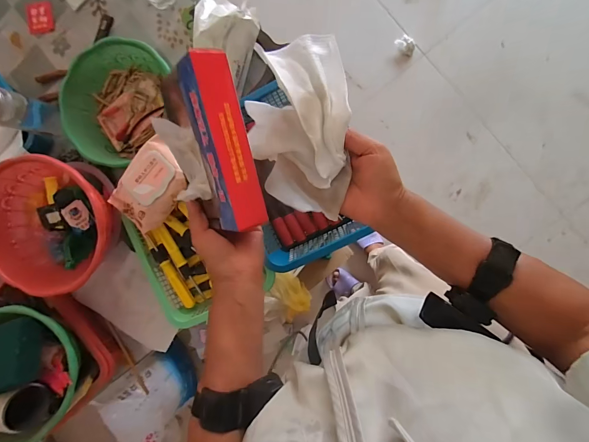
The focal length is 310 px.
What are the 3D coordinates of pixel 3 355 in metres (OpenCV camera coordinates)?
(-0.464, 0.214, 0.491)

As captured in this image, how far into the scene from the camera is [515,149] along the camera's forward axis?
1.243 m

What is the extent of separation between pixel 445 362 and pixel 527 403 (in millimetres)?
51

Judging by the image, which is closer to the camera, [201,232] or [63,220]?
[201,232]

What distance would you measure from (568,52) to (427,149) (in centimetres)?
58.6

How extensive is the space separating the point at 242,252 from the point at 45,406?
19.15 inches

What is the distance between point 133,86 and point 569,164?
57.31 inches

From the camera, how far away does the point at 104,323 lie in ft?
2.129

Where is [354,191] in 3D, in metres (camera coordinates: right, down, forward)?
(0.066, -0.032, 0.336)

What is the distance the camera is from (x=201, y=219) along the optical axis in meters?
0.368

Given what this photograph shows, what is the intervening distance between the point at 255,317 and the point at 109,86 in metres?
0.568

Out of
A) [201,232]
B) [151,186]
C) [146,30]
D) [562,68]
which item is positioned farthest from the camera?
[562,68]

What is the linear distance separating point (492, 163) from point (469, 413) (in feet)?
4.182

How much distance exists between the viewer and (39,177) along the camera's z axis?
1.753 ft

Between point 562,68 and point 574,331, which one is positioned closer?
point 574,331

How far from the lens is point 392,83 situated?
127.4 centimetres

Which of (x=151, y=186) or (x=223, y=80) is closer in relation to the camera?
(x=223, y=80)

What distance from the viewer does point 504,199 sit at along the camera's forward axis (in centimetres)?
121.0

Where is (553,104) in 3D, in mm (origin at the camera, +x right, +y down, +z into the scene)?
(987, -443, 1177)

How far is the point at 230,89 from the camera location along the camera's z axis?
316 millimetres

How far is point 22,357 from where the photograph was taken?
496 millimetres

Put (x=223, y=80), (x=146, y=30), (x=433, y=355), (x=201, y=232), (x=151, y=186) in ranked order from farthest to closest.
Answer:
(x=146, y=30) → (x=151, y=186) → (x=201, y=232) → (x=223, y=80) → (x=433, y=355)

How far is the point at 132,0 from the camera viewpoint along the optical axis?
0.638 m
